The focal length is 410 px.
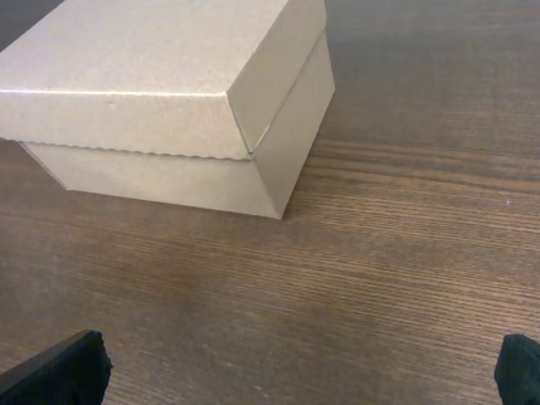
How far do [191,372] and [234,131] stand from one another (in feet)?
0.425

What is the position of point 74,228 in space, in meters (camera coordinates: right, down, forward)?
(-0.145, 0.019, 0.317)

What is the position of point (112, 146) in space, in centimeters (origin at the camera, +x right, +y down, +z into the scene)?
(-9.6, -3.5, 25.9)

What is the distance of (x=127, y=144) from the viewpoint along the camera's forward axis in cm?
25.1

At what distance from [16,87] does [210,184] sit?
0.405ft

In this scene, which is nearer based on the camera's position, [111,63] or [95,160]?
[111,63]

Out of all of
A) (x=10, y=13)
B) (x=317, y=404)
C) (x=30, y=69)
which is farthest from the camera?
(x=10, y=13)

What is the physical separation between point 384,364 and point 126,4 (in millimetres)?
282

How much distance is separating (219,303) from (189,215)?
0.076 meters

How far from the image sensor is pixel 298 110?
0.266m

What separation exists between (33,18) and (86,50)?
47.1cm

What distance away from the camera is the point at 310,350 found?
210mm

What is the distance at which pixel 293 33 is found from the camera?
0.793 ft

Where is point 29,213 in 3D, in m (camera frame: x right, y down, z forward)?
(-0.192, 0.009, 0.343)

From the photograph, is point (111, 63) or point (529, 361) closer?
point (529, 361)

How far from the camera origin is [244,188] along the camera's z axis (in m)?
0.251

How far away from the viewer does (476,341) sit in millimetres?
189

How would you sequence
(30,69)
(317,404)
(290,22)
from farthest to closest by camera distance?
(30,69) → (290,22) → (317,404)

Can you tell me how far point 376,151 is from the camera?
0.281 metres

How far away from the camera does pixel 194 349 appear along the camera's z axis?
229 millimetres

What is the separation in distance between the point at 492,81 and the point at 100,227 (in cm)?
31.1

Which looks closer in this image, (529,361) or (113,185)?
(529,361)

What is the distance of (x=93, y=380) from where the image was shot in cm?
9.3
